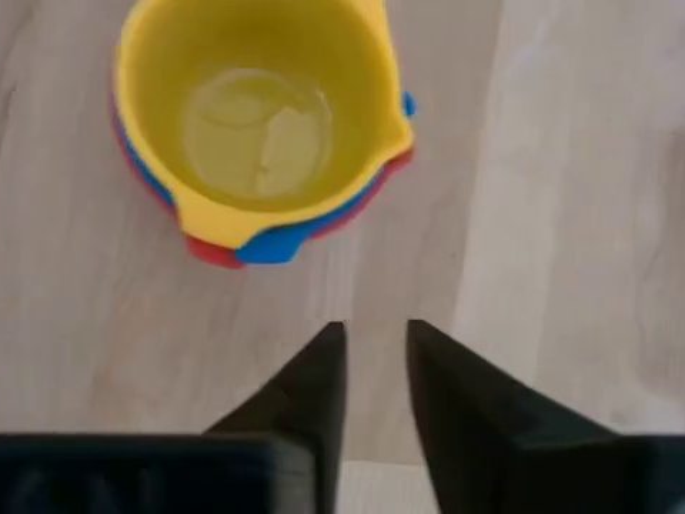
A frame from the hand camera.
Question: what is distance between point (184, 287) and point (605, 273)
Give it in inches. Roughly is fine.
Answer: Point (184, 287) and point (605, 273) are 8 in apart.

Question: Depth reading at point (210, 390)? Give it in inches. Roughly is fine.
Answer: Point (210, 390) is at a depth of 7 in.

Question: What's the straight distance from point (210, 390) over to point (136, 86)? Give it in inches. Roughly is fine.
Answer: Measured in 3D, the distance from point (210, 390) to point (136, 86) is 4 in.

Question: Nearer to camera: point (594, 360), or point (184, 287)?
Answer: When point (594, 360) and point (184, 287) are compared by distance to the camera, the closer is point (184, 287).

Question: In this picture, how far from the camera is point (377, 347)? Give it in inches. Roughly is fine.
Answer: In camera coordinates, point (377, 347) has a depth of 8 in.

Question: If I'm looking through this camera, how far away is point (605, 273)? Give it in inches. Roughly is fine.
Answer: Point (605, 273) is at a depth of 9 in.

Question: Which is nearer in depth, point (644, 194) or point (136, 86)?
Answer: Comparing how far point (644, 194) and point (136, 86) are from the camera, the nearer is point (136, 86).

